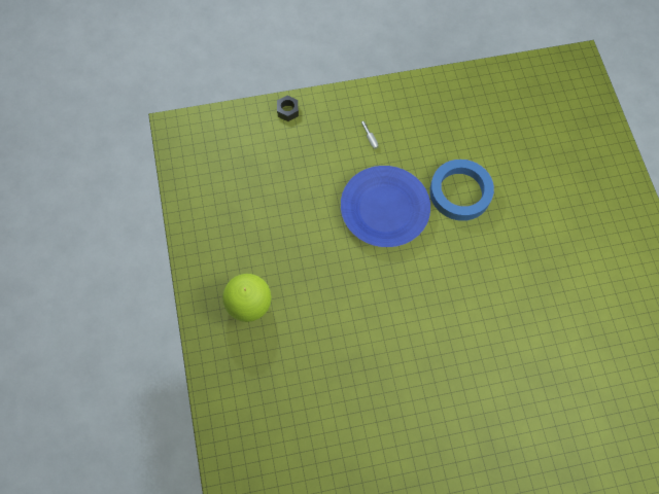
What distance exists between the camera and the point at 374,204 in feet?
4.425

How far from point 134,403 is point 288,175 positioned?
86.2cm

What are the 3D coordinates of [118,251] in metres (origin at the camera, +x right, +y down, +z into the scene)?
(-0.565, 0.012, 2.077)

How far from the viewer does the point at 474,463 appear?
3.903 feet

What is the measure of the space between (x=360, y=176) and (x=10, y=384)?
1.133 m

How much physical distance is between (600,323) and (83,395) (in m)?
1.268

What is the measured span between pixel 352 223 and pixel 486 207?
0.233 metres

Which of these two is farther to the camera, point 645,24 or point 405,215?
point 645,24

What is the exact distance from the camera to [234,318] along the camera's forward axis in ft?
4.058

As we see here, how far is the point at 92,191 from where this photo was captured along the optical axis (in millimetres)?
2143

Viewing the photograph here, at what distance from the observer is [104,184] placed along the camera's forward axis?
2.152 m

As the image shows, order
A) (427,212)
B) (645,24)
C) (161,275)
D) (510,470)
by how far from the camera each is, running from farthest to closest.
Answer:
(645,24) → (161,275) → (427,212) → (510,470)

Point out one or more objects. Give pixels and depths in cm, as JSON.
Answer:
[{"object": "nut", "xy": [287, 102], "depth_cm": 141.5}, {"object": "plate", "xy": [385, 206], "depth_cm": 134.8}]

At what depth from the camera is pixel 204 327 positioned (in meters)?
1.262

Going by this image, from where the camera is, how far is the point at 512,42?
2.363 metres

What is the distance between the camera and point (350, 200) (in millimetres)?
1341

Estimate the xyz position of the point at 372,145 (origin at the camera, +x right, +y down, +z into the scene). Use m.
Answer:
(0.077, -0.182, 1.387)

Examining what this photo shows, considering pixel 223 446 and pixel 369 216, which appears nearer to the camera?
pixel 223 446
